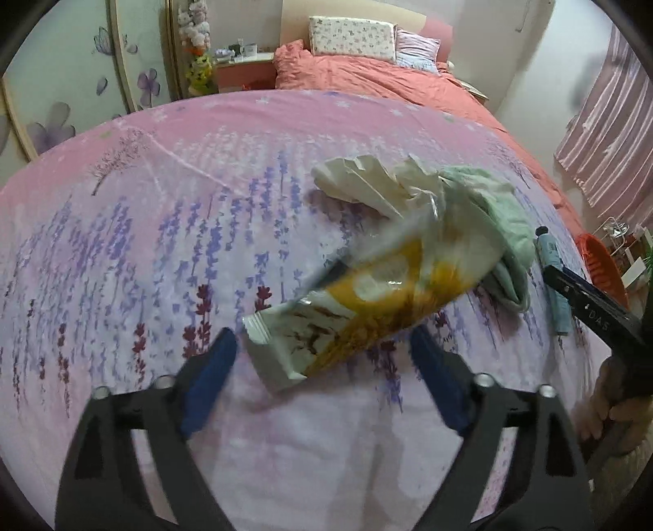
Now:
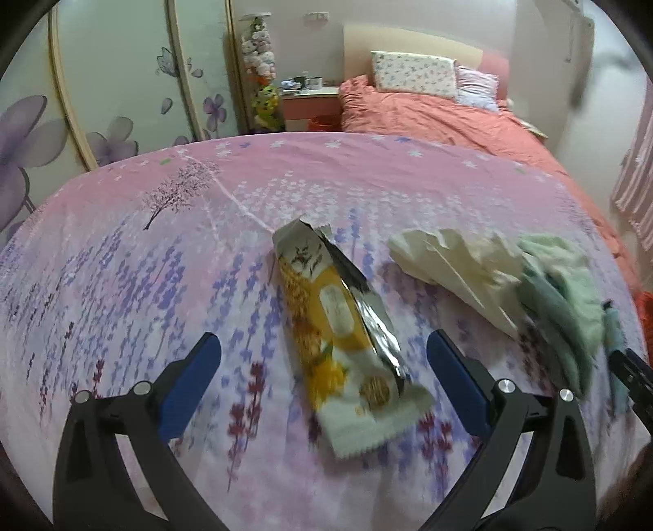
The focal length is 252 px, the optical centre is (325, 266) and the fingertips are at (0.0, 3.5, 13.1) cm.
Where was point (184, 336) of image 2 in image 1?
[135, 277]
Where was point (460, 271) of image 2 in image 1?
[378, 189]
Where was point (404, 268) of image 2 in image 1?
[328, 193]
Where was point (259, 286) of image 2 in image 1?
[199, 221]
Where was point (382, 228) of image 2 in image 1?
[308, 164]
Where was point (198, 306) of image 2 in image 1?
[146, 250]
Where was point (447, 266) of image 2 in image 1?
[366, 185]
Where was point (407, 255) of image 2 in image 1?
[330, 181]
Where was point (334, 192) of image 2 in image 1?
[263, 139]
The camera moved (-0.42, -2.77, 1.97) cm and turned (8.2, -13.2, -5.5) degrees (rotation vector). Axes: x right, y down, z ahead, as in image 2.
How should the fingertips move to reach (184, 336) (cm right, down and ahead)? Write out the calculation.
Same point in image 1: (135, 277)
Lens distortion: too large to triangulate
Estimated depth ~ 14.1 cm
Right of the camera ~ -9.2 cm
Down from the camera ~ 4.5 cm
Offset = (right, down, depth) - fingertips = (-9.2, 4.5, 14.1) - (0.0, 3.5, 13.1) = (-9.2, 1.0, 1.0) cm
Is that point where the fingertips would close? no
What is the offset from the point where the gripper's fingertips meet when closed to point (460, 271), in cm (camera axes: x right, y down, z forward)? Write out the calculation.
Same point in image 1: (378, 189)
Lens distortion: too large to triangulate
Estimated depth ~ 13.7 cm
Right of the camera ~ 8.2 cm
Down from the camera ~ 0.3 cm
Offset = (right, down, depth) - fingertips = (8.2, 0.3, 13.7) - (0.0, 3.5, 13.1) = (8.2, -3.2, 0.6) cm
Is that point where the fingertips would close? no
